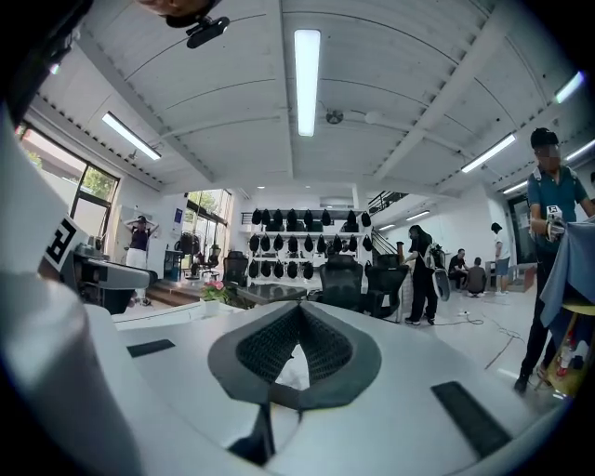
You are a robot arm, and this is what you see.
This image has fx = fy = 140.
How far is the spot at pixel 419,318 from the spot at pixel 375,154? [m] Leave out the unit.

2.845

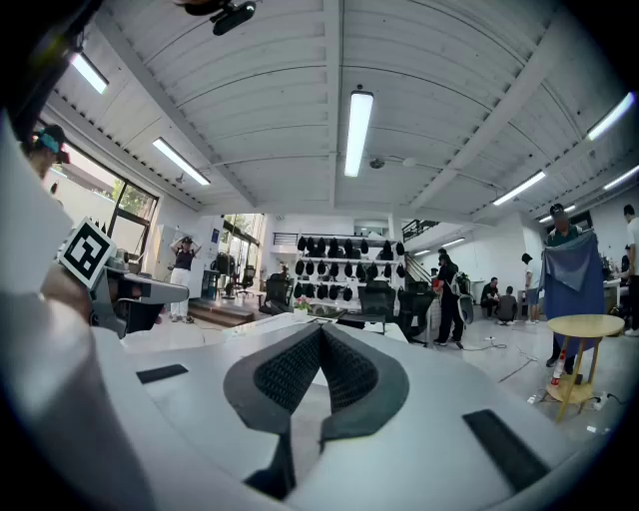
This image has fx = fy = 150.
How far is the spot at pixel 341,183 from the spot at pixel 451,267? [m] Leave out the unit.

2.489

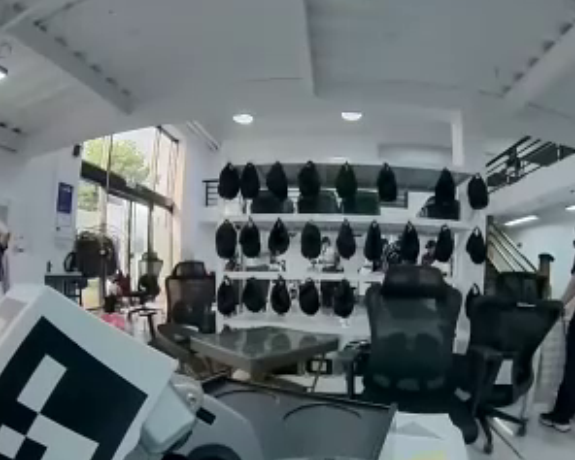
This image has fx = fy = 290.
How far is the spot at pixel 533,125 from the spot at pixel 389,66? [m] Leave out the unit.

1.579

